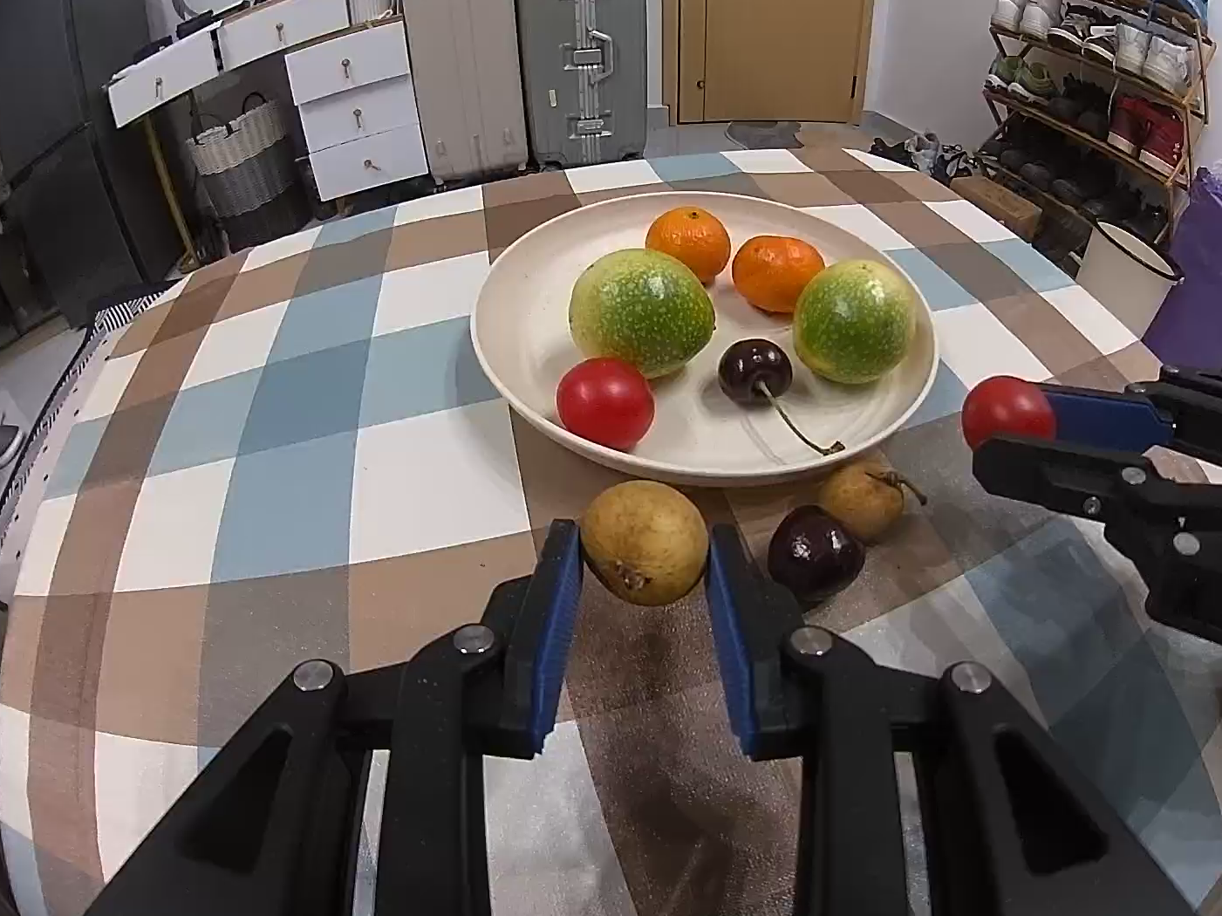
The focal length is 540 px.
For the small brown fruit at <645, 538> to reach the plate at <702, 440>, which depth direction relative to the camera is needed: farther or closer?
Farther
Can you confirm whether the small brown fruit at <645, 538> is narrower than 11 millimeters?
Nope
